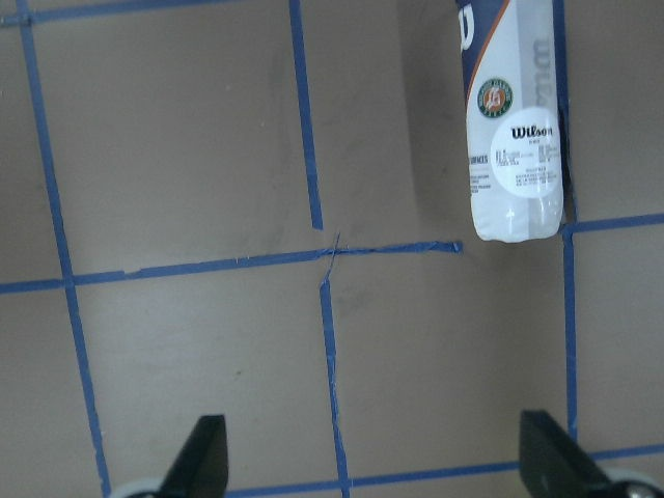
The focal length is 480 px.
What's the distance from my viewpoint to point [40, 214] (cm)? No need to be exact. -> 45 cm.
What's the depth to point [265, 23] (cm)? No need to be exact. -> 43 cm.
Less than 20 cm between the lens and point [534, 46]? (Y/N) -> N.
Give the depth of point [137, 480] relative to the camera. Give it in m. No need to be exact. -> 0.49 m.
